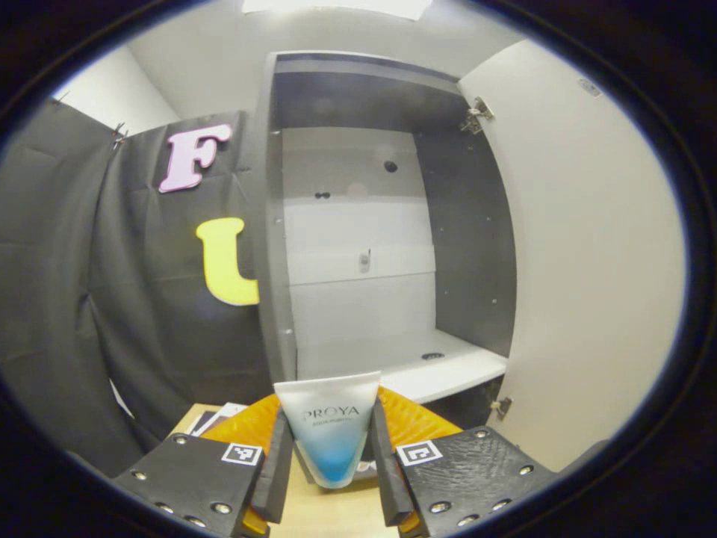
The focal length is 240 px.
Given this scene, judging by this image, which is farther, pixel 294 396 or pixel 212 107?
pixel 212 107

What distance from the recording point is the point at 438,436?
7.9cm

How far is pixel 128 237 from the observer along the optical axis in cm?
44.8

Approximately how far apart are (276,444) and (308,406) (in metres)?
0.03

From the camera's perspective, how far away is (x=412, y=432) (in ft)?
0.28

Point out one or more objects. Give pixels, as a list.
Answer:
- cabinet (360, 247)

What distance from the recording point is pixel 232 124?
0.56 m

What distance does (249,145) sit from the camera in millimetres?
575

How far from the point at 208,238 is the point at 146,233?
222 millimetres

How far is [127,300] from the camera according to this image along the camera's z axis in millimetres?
437

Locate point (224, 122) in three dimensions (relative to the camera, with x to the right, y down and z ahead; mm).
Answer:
(-419, -560, 552)

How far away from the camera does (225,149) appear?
553mm

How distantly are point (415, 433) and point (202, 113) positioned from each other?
1.01 m

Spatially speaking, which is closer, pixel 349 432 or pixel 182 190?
pixel 349 432

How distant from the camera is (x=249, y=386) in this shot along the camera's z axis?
0.55 meters

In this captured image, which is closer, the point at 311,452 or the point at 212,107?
the point at 311,452

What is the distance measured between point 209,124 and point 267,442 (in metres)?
0.90

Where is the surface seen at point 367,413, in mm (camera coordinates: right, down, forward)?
(7, 89, 108)
